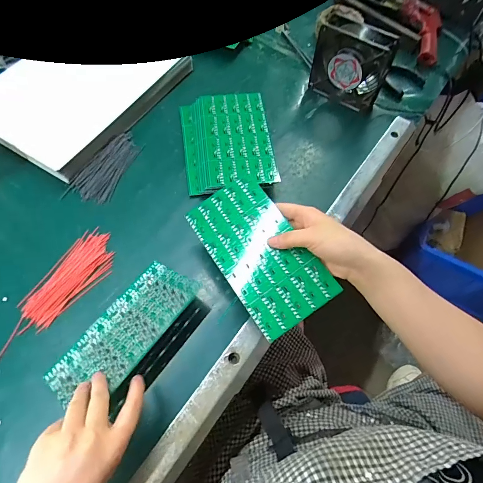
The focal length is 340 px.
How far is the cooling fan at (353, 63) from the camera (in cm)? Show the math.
Opposite edges: (366, 23), (336, 101)
Actual size ~ 14.1 cm
Apparent size = sqrt((366 - 336)**2 + (101 - 23)**2) = 84 px
Depth = focal length * actual size / apparent size = 340 * 14.1 / 84 = 57.1 cm
